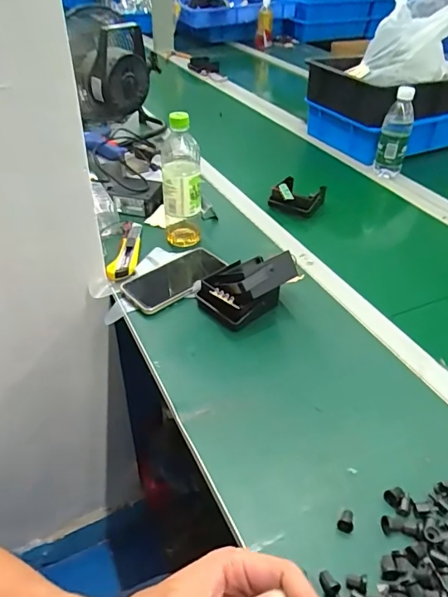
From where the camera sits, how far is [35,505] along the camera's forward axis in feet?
3.440

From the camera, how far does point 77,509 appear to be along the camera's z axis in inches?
42.47

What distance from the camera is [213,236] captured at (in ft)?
2.926

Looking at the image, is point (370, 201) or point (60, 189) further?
point (370, 201)

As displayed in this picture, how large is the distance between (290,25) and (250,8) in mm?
277

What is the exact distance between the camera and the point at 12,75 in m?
0.492

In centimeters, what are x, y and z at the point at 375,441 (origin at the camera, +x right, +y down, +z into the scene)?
(17.1, 16.2, 52.6)

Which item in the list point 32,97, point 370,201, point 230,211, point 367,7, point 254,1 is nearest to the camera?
point 32,97

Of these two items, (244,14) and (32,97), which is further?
(244,14)

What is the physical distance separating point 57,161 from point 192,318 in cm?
28.0

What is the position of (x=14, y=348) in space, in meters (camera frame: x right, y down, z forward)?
(-0.353, 0.085, 0.785)

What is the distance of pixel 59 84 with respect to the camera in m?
0.479

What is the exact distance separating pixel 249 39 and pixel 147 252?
7.119ft

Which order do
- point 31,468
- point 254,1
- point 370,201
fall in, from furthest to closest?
point 254,1 → point 370,201 → point 31,468

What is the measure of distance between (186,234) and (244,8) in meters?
1.826

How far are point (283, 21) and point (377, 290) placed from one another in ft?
5.665

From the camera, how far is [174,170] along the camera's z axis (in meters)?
0.755

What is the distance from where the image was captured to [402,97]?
0.968 metres

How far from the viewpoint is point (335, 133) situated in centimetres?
119.7

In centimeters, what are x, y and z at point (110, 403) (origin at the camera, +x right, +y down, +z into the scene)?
(-21.8, 20.2, 89.6)

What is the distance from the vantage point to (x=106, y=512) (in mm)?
1102

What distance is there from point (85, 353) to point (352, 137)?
79.5 centimetres

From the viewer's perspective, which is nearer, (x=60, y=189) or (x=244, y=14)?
(x=60, y=189)
